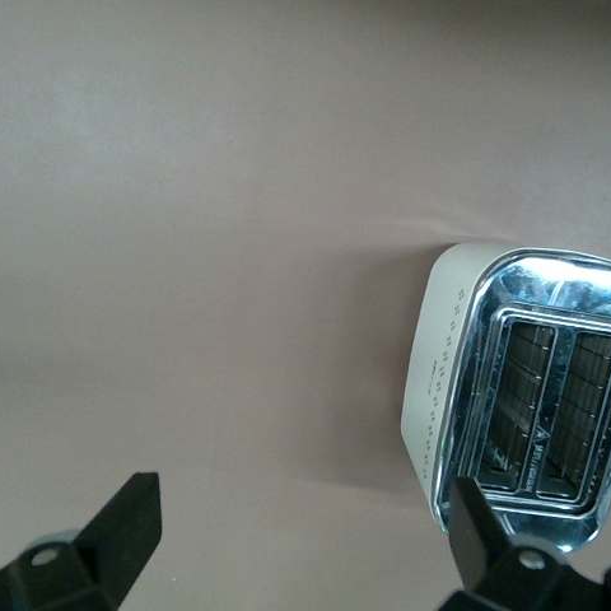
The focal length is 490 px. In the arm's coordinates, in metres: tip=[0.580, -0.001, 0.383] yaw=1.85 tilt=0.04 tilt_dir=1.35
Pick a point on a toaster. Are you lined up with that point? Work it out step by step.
Toaster: at (530, 388)
Going straight down, the gripper lands at: (315, 314)
Gap right in the image ≈ 0.171 m
Gap up in the image ≈ -0.038 m
Image right, in the arm's axes = (cos(yaw), sin(yaw)) = (cos(1.85), sin(1.85)) = (-0.276, 0.961)
Image up, in the arm's axes = (-sin(yaw), cos(yaw)) = (-0.961, -0.276)
Move = gap right × image right + gap up × image up = 0.171 × (-0.276, 0.961) + (-0.038) × (-0.961, -0.276) = (-0.011, 0.175) m
Goal = tip + move = (0.580, -0.001) + (-0.011, 0.175) = (0.569, 0.174) m
Length of the move = √((-0.011)² + 0.175²) = 0.175 m
Lined up (within 0.02 m)? 0.175 ≥ 0.02, so no
